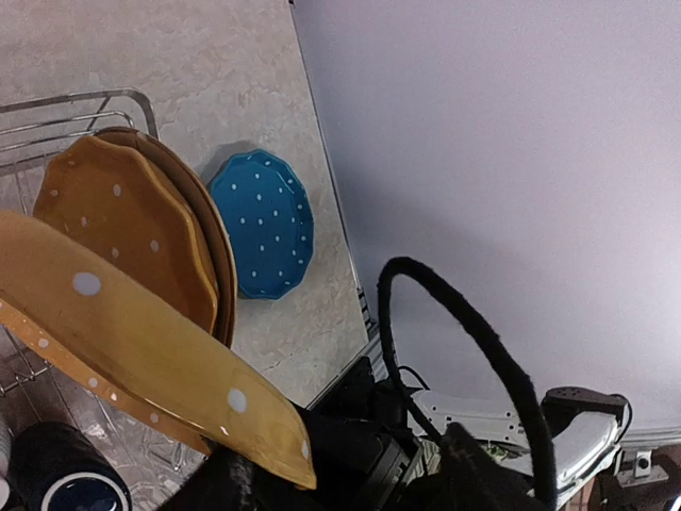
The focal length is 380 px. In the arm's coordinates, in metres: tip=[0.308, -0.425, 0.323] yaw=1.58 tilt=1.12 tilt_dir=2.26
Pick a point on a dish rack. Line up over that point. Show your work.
Dish rack: pixel (38, 128)
Going straight down, the gripper lands at: (300, 432)
Offset right in the image ≈ -0.036 m
Offset up in the image ≈ 0.197 m
Image right, in the arm's axes = (cos(yaw), sin(yaw)) = (cos(1.58), sin(1.58)) = (-0.009, 1.000)
Image up, in the arm's axes = (-sin(yaw), cos(yaw)) = (-1.000, -0.009)
Move = offset right · image right + offset up · image up = -0.036 · (-0.009, 1.000) + 0.197 · (-1.000, -0.009) = (-0.197, -0.038) m
New position = tip + move = (0.308, -0.425) + (-0.197, -0.038) = (0.111, -0.463) m
Distance to move = √((-0.197)² + (-0.038)²) = 0.201 m
Already lined up (within 0.02 m)? 0.201 ≥ 0.02, so no
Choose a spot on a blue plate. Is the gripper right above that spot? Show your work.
Blue plate: pixel (259, 194)
Going straight down, the gripper lands at: (300, 432)
Offset right in the image ≈ 0.259 m (as if seen from straight overhead; perspective puts the point's pixel left of the landing spot)
Offset up in the image ≈ 0.193 m
Image right, in the arm's axes = (cos(yaw), sin(yaw)) = (cos(1.58), sin(1.58)) = (-0.009, 1.000)
Image up, in the arm's axes = (-sin(yaw), cos(yaw)) = (-1.000, -0.009)
Move = offset right · image right + offset up · image up = 0.259 · (-0.009, 1.000) + 0.193 · (-1.000, -0.009) = (-0.195, 0.257) m
New position = tip + move = (0.308, -0.425) + (-0.195, 0.257) = (0.113, -0.168) m
Distance to move = √((-0.195)² + 0.257²) = 0.323 m
Lined up (within 0.02 m)? 0.323 ≥ 0.02, so no
